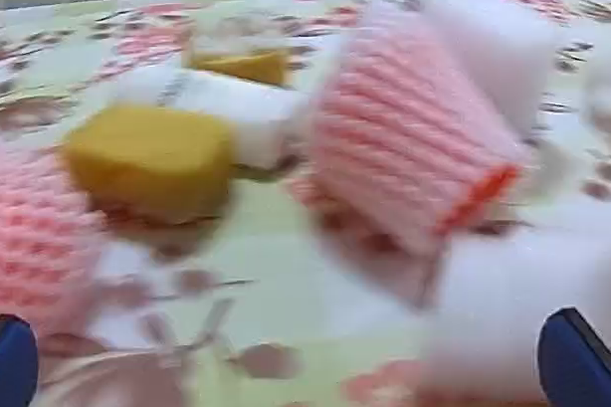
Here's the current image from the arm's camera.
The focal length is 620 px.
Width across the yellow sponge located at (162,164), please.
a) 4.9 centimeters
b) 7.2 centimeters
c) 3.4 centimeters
b
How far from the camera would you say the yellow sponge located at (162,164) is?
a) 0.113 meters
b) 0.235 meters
b
